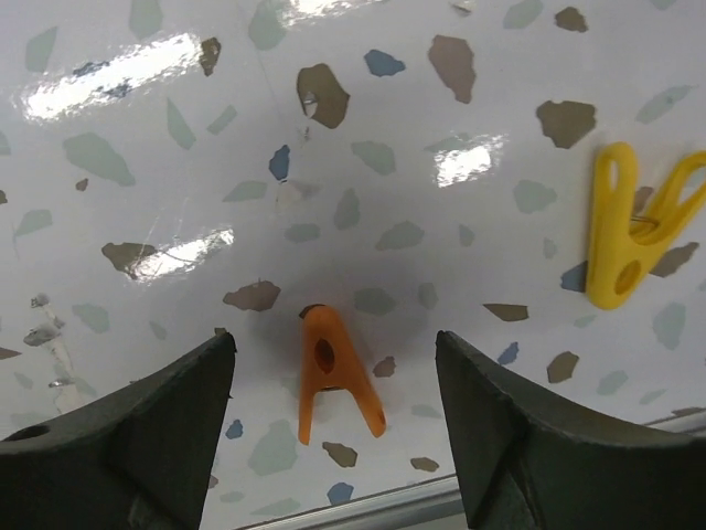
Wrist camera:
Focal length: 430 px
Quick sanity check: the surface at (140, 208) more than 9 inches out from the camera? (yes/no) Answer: No.
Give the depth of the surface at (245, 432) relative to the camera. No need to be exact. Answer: 7 inches.
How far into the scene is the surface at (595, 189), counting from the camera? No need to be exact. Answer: 6 inches.
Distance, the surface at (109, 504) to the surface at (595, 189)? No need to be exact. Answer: 6 inches.
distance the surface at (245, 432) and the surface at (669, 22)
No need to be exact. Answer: 8 inches.
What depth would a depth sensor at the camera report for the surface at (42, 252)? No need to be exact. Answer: 6 inches.
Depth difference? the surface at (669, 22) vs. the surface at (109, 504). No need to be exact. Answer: 2 inches.
